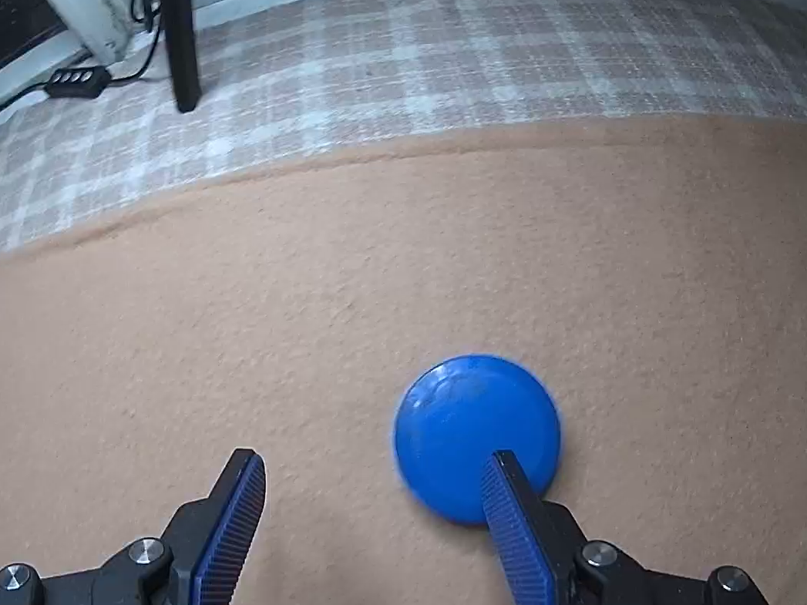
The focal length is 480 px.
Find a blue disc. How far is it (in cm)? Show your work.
Location: (474, 405)
Edges: (401, 474), (550, 398)
Size in the image = √((550 − 401)² + (474 − 398)²) = 167 px
Actual size ≈ 5.0 cm
Distance from the camera = focal length × actual size ÷ size in the image = 480 × 5.0 ÷ 167 = 14.4 cm
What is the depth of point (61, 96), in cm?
26.4
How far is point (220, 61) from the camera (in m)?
0.24
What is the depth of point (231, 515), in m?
0.09
